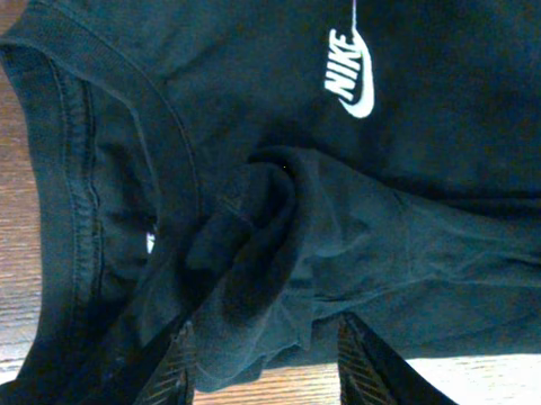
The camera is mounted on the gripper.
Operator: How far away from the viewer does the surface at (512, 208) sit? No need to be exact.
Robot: 18 cm
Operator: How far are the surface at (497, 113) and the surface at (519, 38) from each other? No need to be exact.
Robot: 4 cm
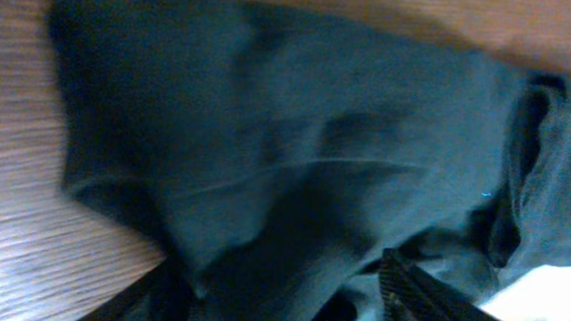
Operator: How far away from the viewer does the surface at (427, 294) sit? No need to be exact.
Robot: 6 cm
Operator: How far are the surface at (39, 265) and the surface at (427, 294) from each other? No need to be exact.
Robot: 10 cm
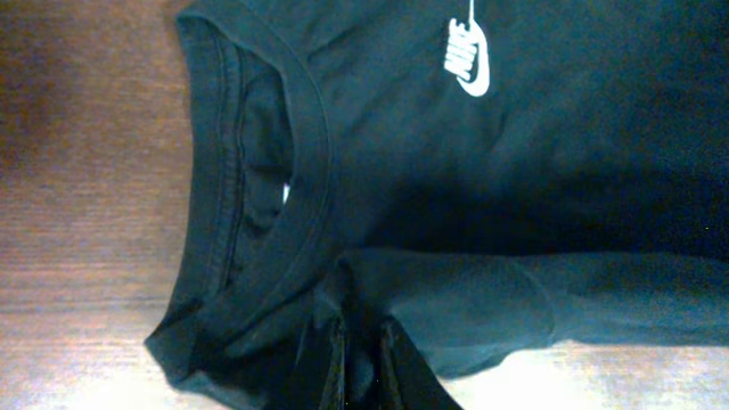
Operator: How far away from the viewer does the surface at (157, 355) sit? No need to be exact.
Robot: 17 cm
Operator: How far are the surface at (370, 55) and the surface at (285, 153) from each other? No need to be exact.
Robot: 6 cm
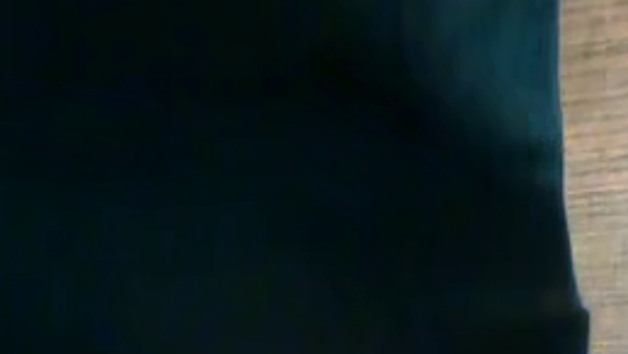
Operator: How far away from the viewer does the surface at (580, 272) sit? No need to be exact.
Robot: 13 cm
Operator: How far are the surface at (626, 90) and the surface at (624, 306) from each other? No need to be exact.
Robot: 4 cm
